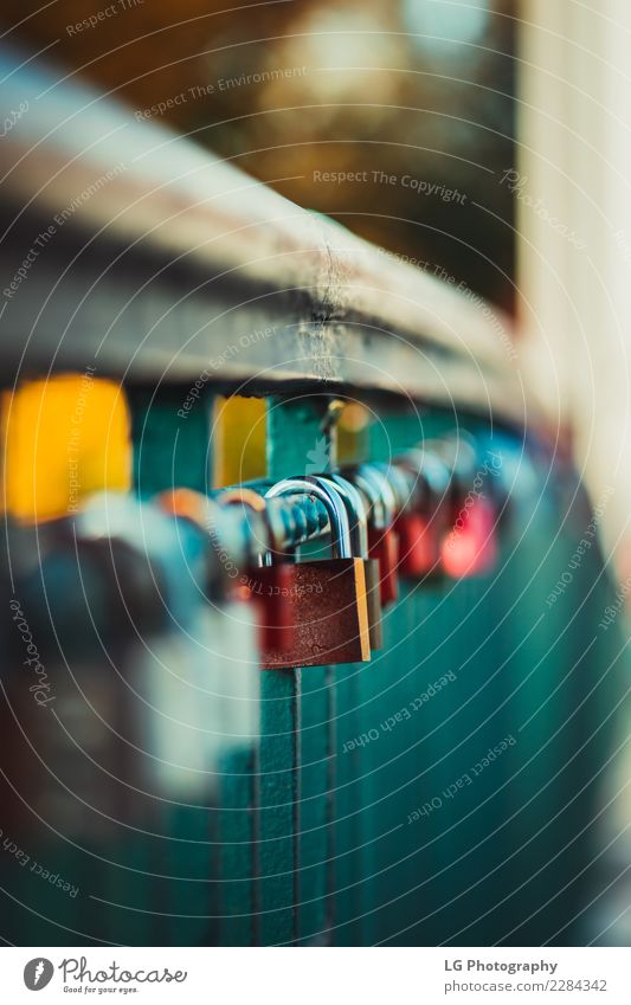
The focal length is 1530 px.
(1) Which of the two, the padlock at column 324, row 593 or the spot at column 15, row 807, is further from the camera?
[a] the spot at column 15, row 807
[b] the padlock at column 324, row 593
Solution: [a]
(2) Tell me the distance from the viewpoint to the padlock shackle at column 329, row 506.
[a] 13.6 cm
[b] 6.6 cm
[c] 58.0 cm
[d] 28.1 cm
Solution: [c]
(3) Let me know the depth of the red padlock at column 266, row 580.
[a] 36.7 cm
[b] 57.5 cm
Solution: [b]
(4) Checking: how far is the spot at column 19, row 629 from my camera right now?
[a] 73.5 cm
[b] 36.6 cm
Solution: [a]
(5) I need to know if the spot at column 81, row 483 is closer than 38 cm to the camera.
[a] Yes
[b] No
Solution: [b]
